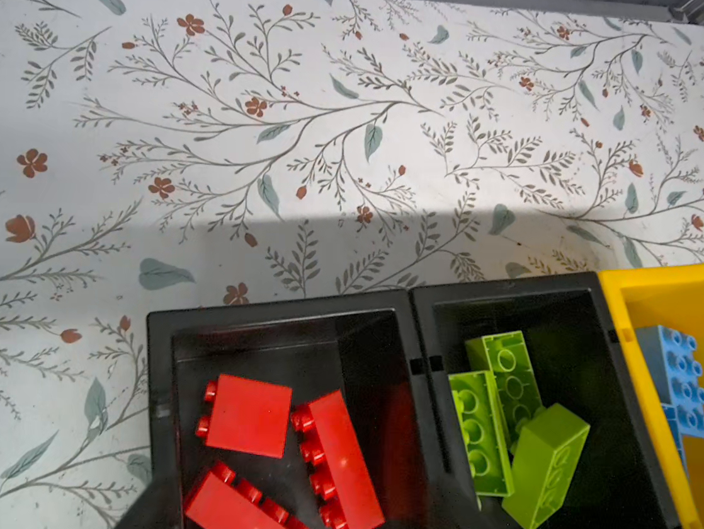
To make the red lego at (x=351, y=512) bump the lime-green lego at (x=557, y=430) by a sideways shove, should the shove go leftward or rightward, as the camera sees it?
rightward

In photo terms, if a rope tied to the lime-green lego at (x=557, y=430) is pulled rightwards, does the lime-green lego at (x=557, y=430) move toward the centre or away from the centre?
away from the centre

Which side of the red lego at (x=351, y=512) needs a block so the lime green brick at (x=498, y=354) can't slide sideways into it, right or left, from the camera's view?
right

